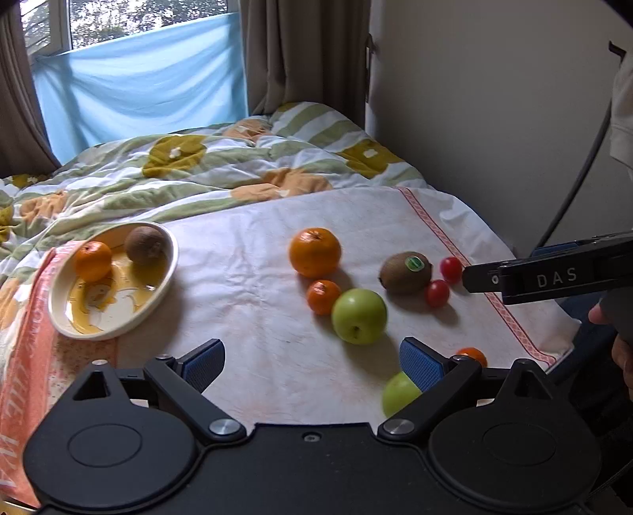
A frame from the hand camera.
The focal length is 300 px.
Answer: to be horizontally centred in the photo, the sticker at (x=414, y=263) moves left.
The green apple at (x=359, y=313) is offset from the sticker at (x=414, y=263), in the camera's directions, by 72 mm left, 48 mm down and 57 mm back.
